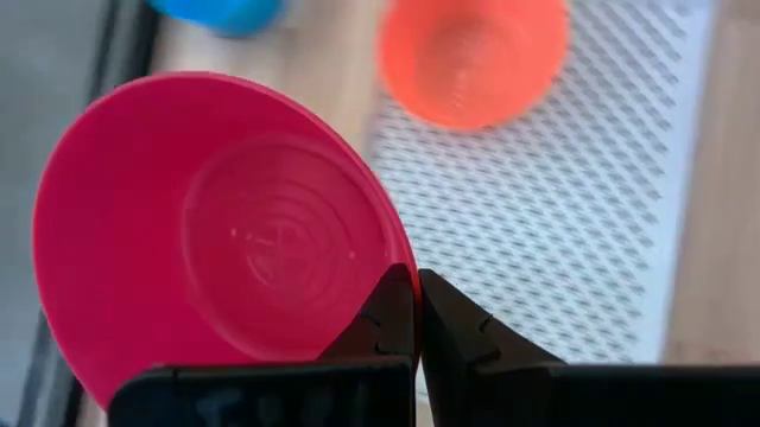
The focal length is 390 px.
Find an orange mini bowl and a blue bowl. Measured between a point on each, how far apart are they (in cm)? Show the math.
Orange mini bowl: at (473, 51), depth ≈ 28.0 cm
Blue bowl: at (235, 18), depth ≈ 30.2 cm
Difference in the image plane ≈ 18.6 cm
Depth difference = 30.2 − 28.0 = 2.2 cm
Straight-line distance = √(difference in the image plane² + depth difference²) = √(18.6² + 2.2²) = 18.7 cm
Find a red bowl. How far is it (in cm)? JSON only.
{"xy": [220, 237], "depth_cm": 14.8}
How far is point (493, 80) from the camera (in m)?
0.276
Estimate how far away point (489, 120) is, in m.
0.270
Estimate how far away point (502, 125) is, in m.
0.278
